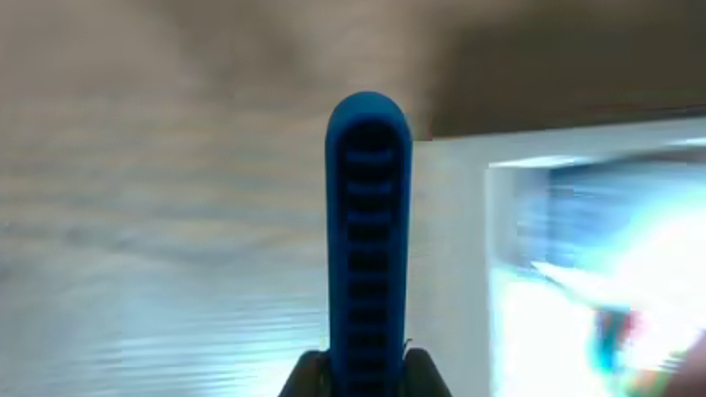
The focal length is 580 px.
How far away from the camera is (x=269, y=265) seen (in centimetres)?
25.9

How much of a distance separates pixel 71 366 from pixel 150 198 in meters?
0.08

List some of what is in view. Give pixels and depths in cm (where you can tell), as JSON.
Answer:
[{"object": "box wall", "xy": [454, 283], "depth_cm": 27.4}, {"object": "blue handle", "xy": [369, 265]}]

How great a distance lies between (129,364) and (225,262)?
6.0cm

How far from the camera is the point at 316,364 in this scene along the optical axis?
0.09 meters

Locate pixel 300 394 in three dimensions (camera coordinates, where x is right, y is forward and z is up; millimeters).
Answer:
(-7, 80, -27)

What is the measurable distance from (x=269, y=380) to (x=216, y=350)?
29 mm

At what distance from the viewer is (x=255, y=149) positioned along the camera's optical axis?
0.25 metres

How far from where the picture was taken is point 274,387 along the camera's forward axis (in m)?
0.27

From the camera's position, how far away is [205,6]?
0.23 metres

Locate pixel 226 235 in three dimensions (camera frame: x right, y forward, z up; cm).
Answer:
(-5.5, 25.2, -1.6)

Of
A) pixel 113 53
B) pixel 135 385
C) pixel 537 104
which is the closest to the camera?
pixel 113 53

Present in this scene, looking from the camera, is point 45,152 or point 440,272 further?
point 440,272

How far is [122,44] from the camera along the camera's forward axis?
0.23 m

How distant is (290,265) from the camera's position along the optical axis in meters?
0.26

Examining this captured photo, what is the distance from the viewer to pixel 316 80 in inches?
9.83

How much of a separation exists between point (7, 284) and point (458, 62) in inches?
8.49

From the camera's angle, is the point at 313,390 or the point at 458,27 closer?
the point at 313,390
